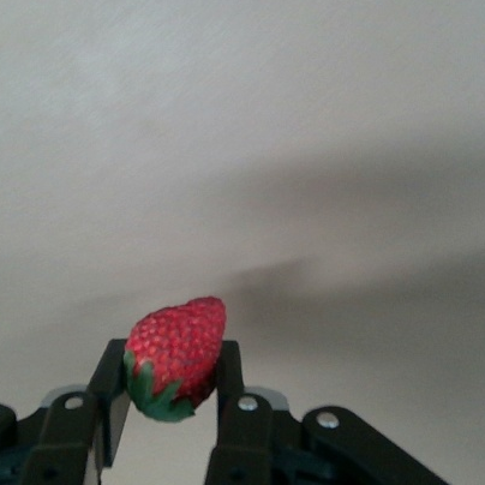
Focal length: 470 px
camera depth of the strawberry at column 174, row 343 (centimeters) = 13.2
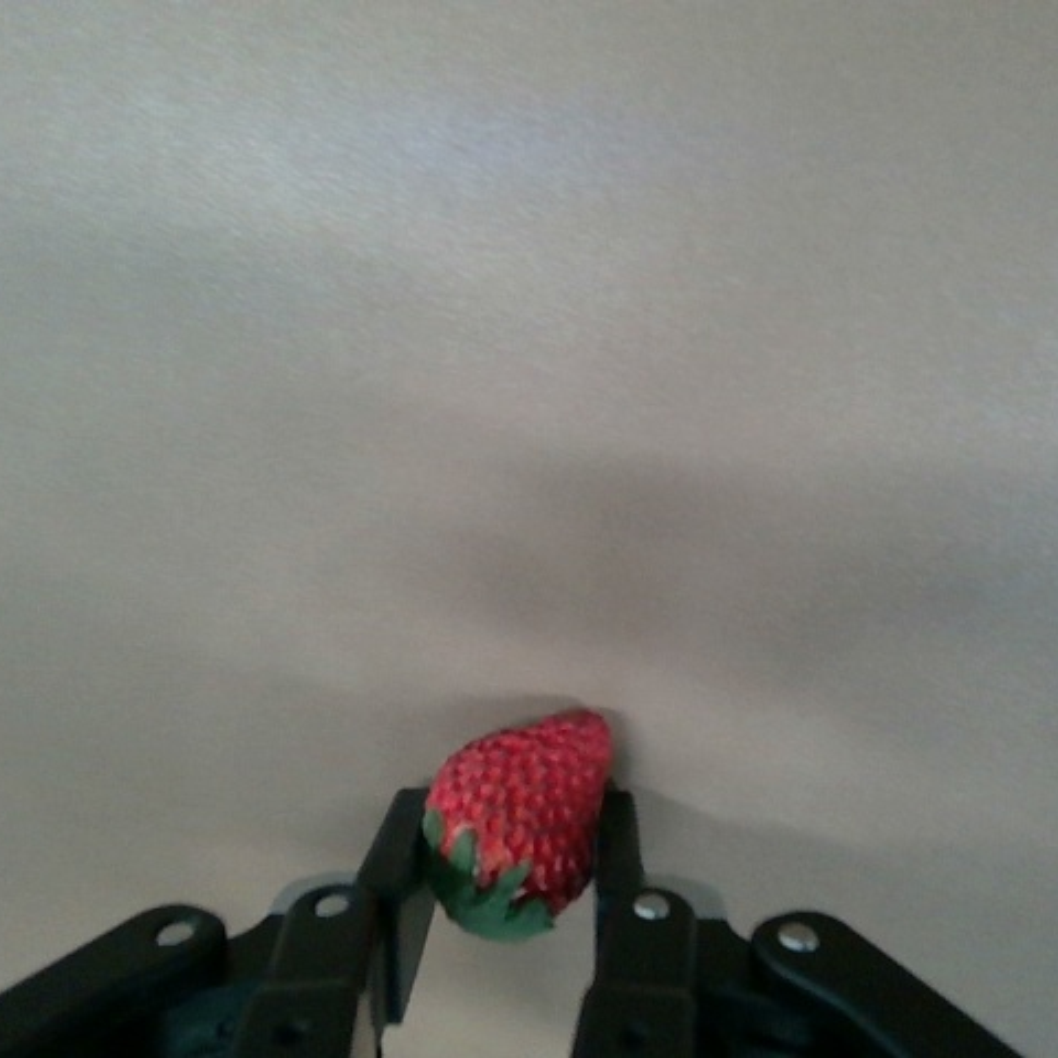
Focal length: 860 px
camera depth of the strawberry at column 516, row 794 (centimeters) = 13.4
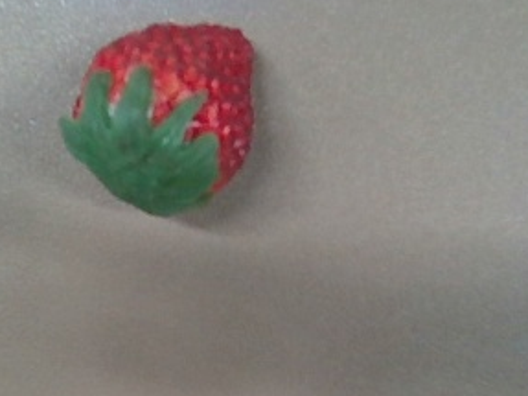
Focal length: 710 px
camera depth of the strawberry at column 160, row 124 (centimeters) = 11.3
